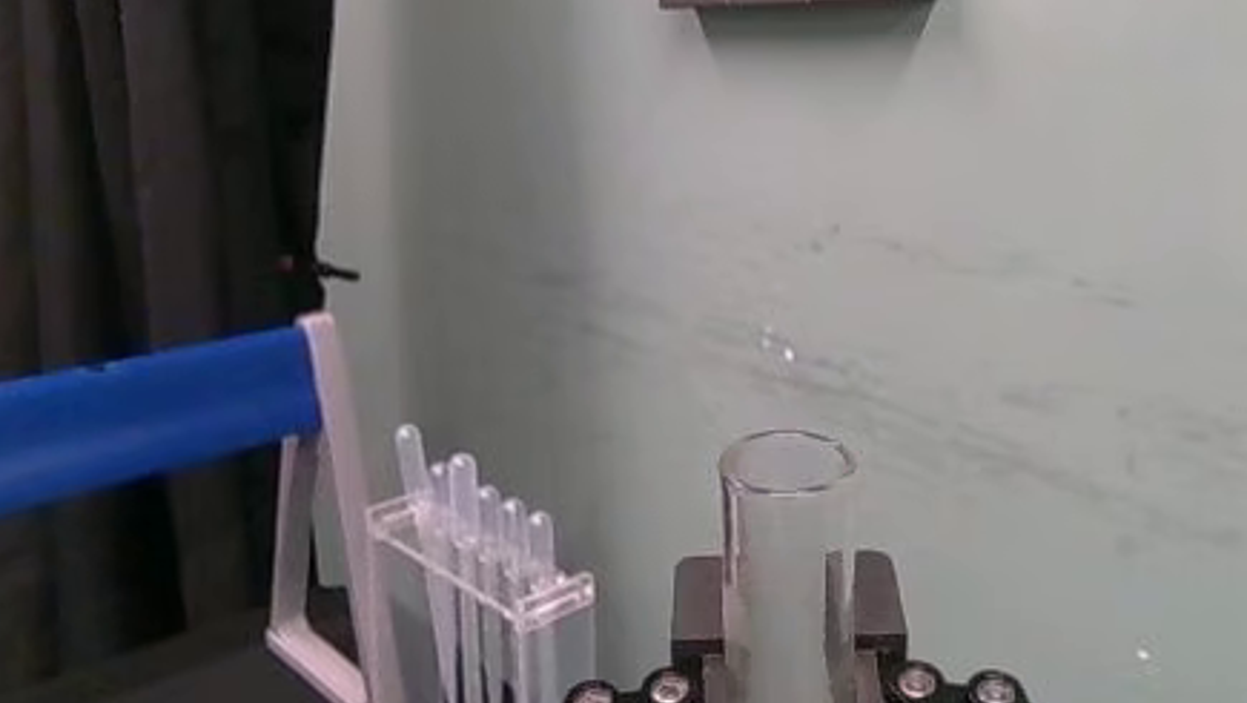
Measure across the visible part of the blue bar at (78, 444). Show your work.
Actual size ≈ 7.2 cm
Endpoints: (63, 371), (88, 488)
Size in the image = √((88 − 63)² + (488 − 371)²) = 120 px
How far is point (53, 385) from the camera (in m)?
0.661
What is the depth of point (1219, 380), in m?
0.689
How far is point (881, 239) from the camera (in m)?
0.886
